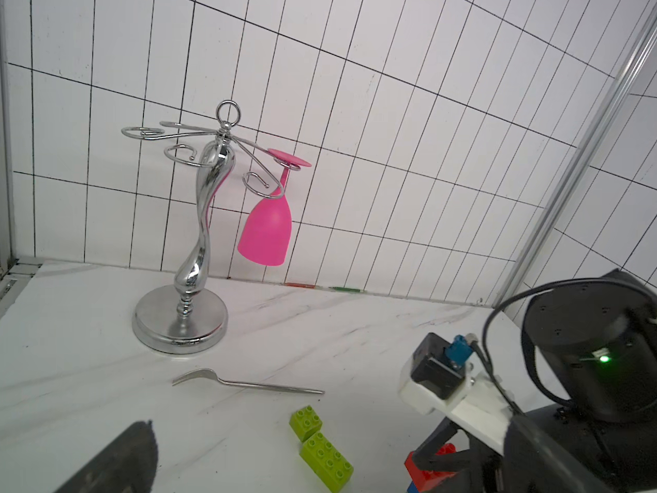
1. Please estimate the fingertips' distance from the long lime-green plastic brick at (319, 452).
15.5 inches
